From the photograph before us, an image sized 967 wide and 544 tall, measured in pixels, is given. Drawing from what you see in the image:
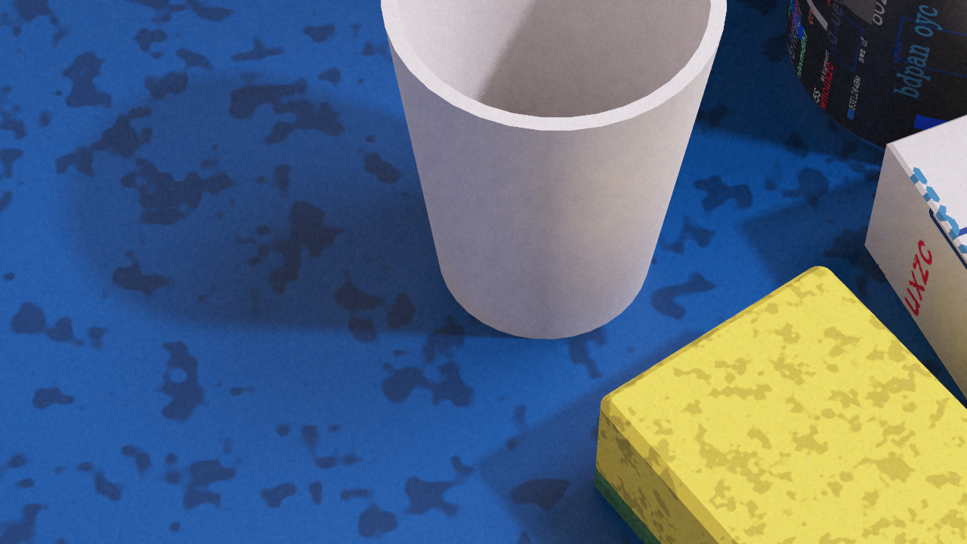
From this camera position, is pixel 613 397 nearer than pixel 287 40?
Yes

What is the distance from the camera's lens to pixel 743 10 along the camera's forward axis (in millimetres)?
573

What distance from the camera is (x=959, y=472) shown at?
46.4cm

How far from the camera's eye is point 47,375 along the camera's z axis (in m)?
0.514

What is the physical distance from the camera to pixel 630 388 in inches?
18.68

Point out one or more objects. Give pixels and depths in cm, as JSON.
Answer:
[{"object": "cup", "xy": [549, 184], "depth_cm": 46.4}]

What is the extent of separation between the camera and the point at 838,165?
54.7 cm

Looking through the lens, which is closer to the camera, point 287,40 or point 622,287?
point 622,287

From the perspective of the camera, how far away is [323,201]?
0.540 meters

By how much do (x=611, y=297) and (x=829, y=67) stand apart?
0.245 feet

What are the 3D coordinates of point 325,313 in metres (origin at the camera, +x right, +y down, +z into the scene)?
(-0.033, 0.009, 0.523)

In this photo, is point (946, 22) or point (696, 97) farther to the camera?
point (946, 22)

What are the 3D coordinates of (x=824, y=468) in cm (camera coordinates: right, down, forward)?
(6.4, 3.7, 46.4)

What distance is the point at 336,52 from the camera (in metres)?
0.565

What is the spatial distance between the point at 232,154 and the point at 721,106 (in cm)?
11.0

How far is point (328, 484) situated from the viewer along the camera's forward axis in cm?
49.9

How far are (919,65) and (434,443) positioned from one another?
0.423 feet

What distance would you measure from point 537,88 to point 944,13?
86mm
